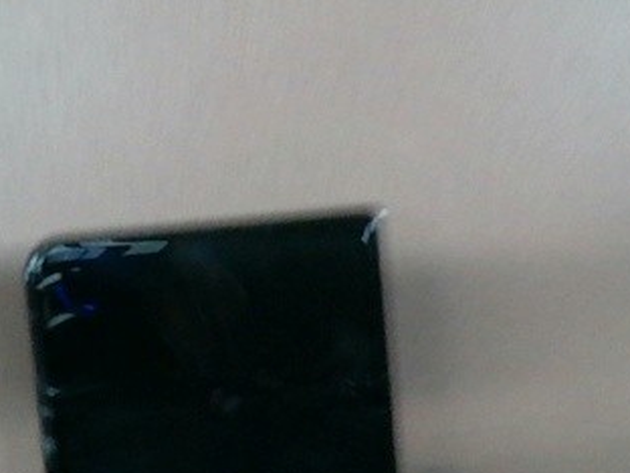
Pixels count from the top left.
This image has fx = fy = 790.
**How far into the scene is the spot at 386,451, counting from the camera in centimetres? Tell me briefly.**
The z-distance from the camera to the spot at 386,451 is 14.4 cm.

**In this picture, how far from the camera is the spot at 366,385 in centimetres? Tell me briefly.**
The distance between the lens and the spot at 366,385 is 14.2 cm.

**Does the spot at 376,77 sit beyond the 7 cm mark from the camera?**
yep

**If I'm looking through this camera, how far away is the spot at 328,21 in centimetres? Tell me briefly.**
The spot at 328,21 has a depth from the camera of 16.6 cm.

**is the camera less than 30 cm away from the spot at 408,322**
yep

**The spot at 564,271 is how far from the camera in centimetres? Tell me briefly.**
Relative to the camera, the spot at 564,271 sits at a depth of 18.5 cm.

